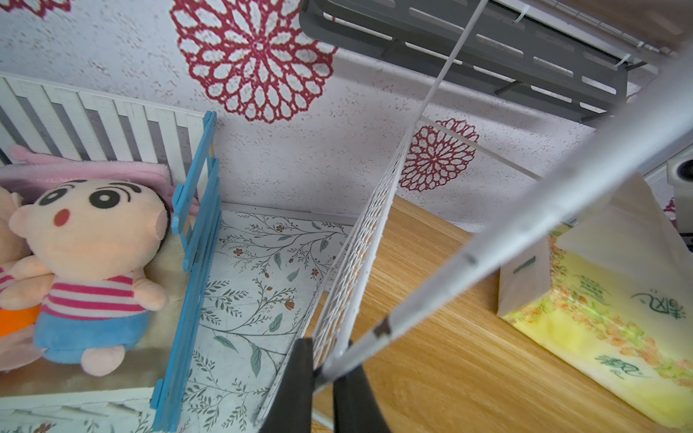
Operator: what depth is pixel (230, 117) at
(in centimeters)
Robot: 38.1
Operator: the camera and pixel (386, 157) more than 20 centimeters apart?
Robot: yes
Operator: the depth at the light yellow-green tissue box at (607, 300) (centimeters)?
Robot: 16.3
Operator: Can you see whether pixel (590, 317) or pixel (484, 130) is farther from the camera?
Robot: pixel (484, 130)
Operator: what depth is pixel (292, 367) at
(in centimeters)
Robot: 7.6
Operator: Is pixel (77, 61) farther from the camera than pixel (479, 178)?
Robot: no
